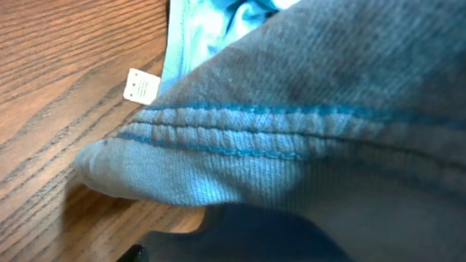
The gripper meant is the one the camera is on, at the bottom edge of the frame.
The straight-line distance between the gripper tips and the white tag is 15 centimetres.
